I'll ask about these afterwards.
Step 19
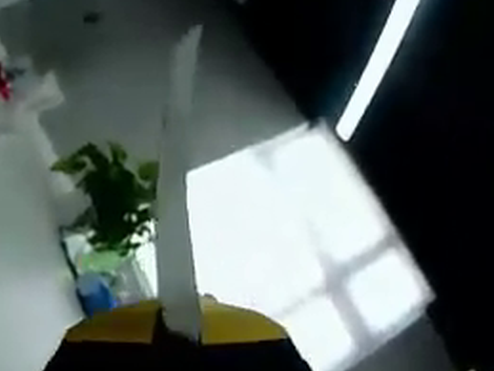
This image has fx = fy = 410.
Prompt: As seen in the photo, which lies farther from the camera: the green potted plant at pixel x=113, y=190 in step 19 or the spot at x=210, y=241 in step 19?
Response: The spot at x=210, y=241 in step 19, I'd say.

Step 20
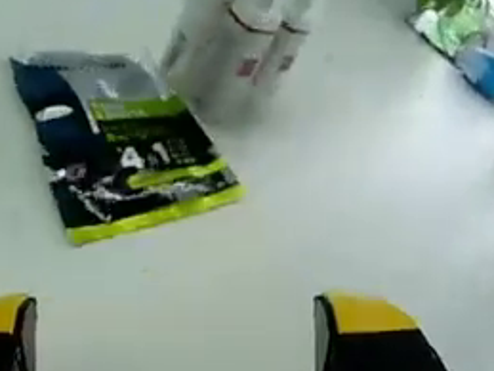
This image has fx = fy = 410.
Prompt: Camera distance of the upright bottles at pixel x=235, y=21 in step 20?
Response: 0.24 m, roughly.

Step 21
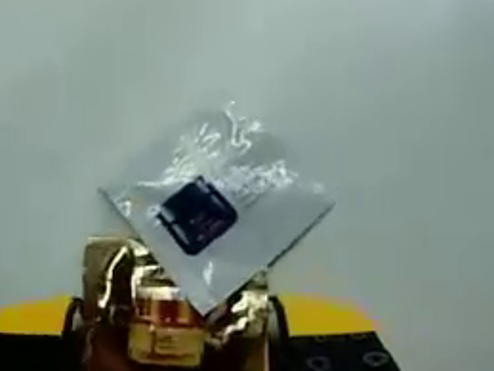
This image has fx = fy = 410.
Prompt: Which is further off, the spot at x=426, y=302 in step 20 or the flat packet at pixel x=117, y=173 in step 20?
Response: The spot at x=426, y=302 in step 20 is the farther one.

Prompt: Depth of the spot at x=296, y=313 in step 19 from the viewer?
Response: Close to 2.68 m.

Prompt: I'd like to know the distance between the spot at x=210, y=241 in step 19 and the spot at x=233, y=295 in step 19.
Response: Roughly 0.40 m.

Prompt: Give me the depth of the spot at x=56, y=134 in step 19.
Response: It's about 2.78 m away.

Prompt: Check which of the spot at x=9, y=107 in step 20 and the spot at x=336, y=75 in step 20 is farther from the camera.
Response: The spot at x=336, y=75 in step 20 lies farther out.

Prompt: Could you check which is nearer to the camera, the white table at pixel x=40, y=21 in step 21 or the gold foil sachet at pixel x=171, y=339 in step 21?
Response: Should be the gold foil sachet.

